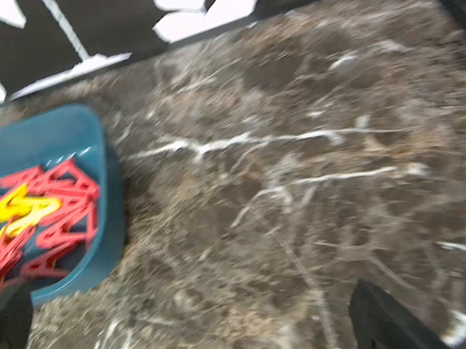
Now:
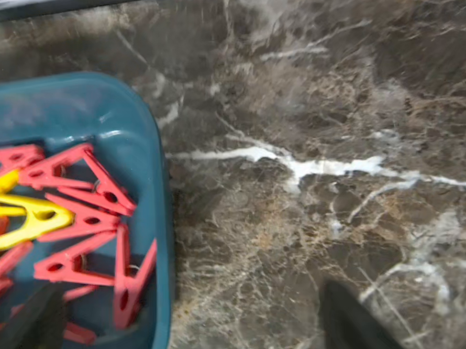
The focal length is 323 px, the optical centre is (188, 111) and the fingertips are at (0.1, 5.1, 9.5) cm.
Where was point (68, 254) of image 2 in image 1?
[57, 225]
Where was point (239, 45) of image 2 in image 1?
[164, 87]
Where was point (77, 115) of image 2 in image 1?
[64, 141]
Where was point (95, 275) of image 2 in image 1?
[74, 234]
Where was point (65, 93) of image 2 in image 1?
[55, 124]
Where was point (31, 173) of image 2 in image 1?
[35, 183]
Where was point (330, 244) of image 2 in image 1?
[220, 188]
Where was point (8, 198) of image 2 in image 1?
[20, 200]
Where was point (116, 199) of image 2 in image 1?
[87, 186]
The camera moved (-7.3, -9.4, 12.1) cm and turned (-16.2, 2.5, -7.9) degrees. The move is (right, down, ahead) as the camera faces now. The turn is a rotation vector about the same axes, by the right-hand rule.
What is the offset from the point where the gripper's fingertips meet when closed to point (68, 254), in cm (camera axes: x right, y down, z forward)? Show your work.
In image 1: (57, 225)
Lens distortion: small
Corrected for the turn = (57, 225) rotated by (16.2, -2.5, 7.9) degrees = (39, 112)
Disparity in y = 112 - 254 = -142 px
Pixels from centre = 112 - 111 = 1 px
Depth = (focal length × move down - pixels from centre × move ahead) / disparity = (323 × (-9.4) - 1 × 12.1) / (-142) = (-3036.2 - 12.1) / (-142) = -3048.3 / (-142) = 21.5 cm
Right of the camera ≈ -8.0 cm
Down from the camera ≈ 8.8 cm
Offset = (right, down, depth) - fingertips = (-8.0, 8.8, 21.5) - (0.1, 5.1, 9.5) = (-8.1, 3.7, 12.0) cm
If I closed now, would that point be between the fingertips? no
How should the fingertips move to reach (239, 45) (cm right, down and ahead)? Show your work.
In image 1: (164, 87)
Lens distortion: small
Corrected for the turn = (164, 87) rotated by (16.2, -2.5, 7.9) degrees = (158, -14)
Disparity in x = 158 - 239 = -81 px
Pixels from centre = 158 - 188 = -30 px
Depth = (focal length × move right - pixels from centre × move ahead) / disparity = (323 × (-7.3) - (-30) × 12.1) / (-81) = (-2357.9 - (-363)) / (-81) = -1994.9 / (-81) = 24.6 cm
Right of the camera ≈ 3.9 cm
Down from the camera ≈ -4.7 cm
Offset = (right, down, depth) - fingertips = (3.9, -4.7, 24.6) - (0.1, 5.1, 9.5) = (3.8, -9.8, 15.1) cm
If I closed now, would that point be between the fingertips? no
